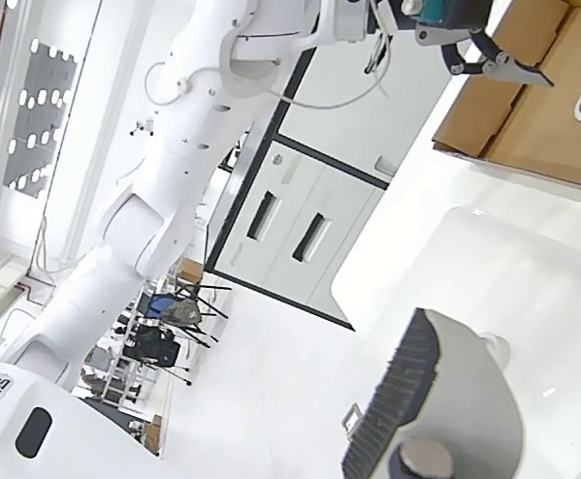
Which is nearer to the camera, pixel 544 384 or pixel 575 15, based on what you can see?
pixel 544 384

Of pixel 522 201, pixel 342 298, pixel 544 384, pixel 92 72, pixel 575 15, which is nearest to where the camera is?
pixel 544 384

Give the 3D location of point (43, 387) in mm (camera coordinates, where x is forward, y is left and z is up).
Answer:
(427, 259, -151)

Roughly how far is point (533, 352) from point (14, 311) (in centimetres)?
654.8

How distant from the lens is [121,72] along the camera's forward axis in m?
6.14

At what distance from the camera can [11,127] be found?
587.0cm

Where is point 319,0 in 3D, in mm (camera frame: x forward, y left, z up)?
(423, -17, 190)

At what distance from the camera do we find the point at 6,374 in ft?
1.35

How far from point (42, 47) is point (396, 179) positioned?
6490 millimetres

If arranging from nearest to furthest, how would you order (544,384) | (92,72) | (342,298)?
(544,384), (342,298), (92,72)

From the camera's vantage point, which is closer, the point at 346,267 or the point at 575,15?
the point at 575,15

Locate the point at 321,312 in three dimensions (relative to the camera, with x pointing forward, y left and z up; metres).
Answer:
(1.294, -0.067, -0.200)

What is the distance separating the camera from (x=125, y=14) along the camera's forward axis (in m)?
6.07

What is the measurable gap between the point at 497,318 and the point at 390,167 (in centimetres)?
68.1

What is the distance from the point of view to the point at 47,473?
0.34 m

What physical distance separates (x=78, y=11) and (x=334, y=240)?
6.33 metres

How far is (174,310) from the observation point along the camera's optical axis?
12.498ft

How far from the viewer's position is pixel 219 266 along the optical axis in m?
1.17

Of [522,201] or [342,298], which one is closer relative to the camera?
[522,201]

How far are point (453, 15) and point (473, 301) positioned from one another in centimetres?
35.1

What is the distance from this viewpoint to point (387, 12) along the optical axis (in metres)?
0.41

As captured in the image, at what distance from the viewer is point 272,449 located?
2.79 m

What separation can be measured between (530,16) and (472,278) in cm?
33.4
